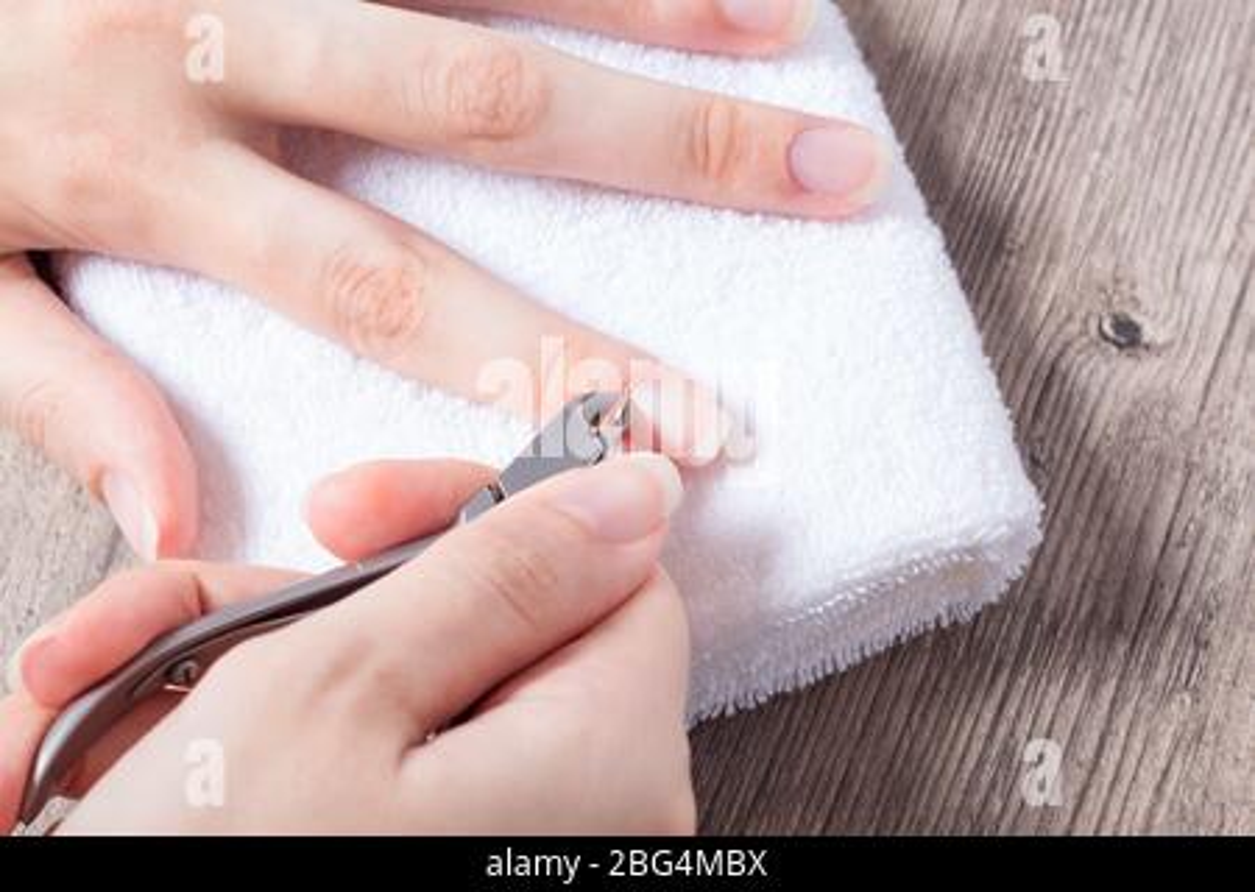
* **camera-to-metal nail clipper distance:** 12.1 inches
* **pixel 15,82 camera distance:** 14.6 inches
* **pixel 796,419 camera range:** 13.0 inches
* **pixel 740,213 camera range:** 13.7 inches
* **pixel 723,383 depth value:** 13.2 inches
